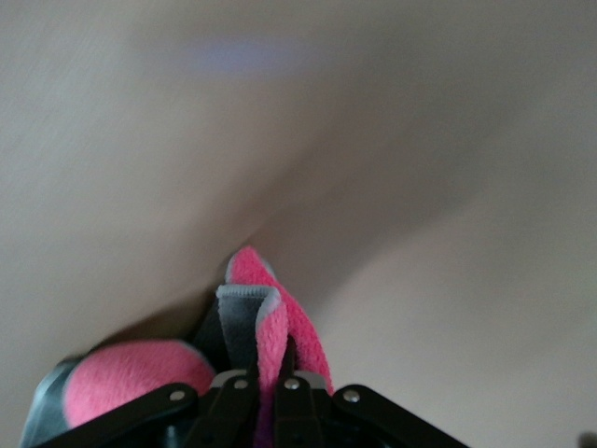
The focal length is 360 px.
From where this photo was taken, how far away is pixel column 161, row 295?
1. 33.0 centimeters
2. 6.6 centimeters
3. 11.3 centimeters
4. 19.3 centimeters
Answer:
4
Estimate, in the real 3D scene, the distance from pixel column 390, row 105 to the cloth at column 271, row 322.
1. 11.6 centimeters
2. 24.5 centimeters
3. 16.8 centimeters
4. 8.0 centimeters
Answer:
1
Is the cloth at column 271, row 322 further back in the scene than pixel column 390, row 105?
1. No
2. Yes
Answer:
1
